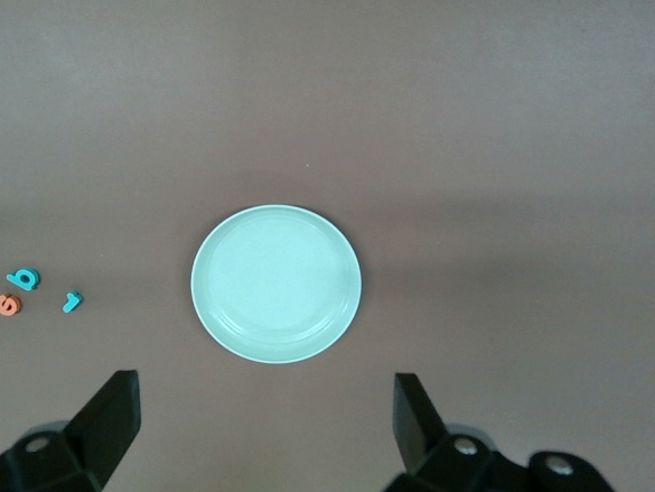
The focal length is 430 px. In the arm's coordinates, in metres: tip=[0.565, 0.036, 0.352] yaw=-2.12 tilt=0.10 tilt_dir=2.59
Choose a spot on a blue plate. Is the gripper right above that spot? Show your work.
Blue plate: at (275, 272)
Spot straight below the gripper: (286, 213)
Gap right in the image: about -0.015 m
Gap up in the image: about -0.075 m
Image right, in the arm's axes = (cos(yaw), sin(yaw)) = (cos(-2.12), sin(-2.12)) = (-0.522, -0.853)
Image up, in the arm's axes = (-sin(yaw), cos(yaw)) = (0.853, -0.522)
Move = gap right * image right + gap up * image up = -0.015 * (-0.522, -0.853) + (-0.075) * (0.853, -0.522) = (-0.056, 0.052) m
Target = tip + move = (0.565, 0.036) + (-0.056, 0.052) = (0.509, 0.088) m
Distance to move = sqrt((-0.056)^2 + 0.052^2) = 0.076 m
Lined up (within 0.02 m)? 0.076 >= 0.02, so no
